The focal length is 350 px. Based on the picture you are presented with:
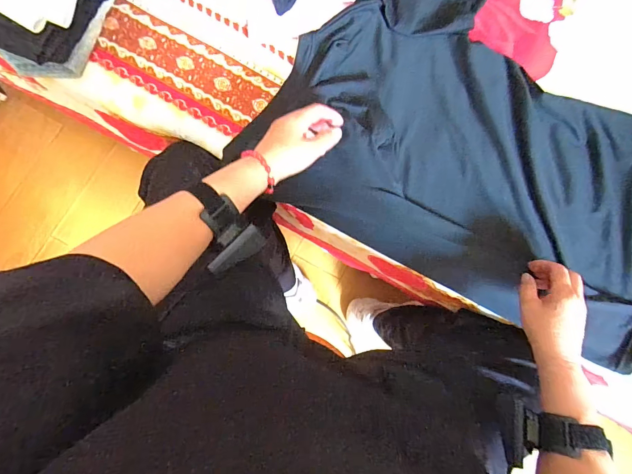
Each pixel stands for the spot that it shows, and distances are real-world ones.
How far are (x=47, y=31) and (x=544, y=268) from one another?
0.719 m

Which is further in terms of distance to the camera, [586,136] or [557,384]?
[586,136]

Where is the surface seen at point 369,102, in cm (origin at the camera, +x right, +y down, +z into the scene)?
(8.2, -20.4, 50.7)

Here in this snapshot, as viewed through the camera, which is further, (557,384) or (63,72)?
(63,72)

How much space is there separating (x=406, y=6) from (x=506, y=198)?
1.112 ft

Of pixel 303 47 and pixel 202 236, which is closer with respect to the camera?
pixel 202 236

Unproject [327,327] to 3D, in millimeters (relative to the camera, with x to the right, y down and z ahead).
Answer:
(34, 248, 977)

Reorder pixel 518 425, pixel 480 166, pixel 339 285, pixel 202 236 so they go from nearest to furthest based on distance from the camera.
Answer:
pixel 202 236, pixel 518 425, pixel 480 166, pixel 339 285

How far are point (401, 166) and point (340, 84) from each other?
15.8cm

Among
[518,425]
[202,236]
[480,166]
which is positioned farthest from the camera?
[480,166]

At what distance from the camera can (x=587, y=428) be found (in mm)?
344

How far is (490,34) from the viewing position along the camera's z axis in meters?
0.537

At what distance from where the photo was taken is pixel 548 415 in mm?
370

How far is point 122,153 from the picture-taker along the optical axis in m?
1.030

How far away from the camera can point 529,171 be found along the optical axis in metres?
0.515

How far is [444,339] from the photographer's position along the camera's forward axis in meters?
0.653

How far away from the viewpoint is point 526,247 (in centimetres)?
50.6

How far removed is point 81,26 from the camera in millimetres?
479

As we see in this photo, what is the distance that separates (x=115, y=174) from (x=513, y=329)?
1.072 metres

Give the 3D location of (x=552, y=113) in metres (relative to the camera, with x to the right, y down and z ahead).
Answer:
(0.374, -0.195, 0.515)

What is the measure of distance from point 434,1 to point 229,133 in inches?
15.30

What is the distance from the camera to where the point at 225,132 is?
1.738 ft

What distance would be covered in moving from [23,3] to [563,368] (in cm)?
77.2
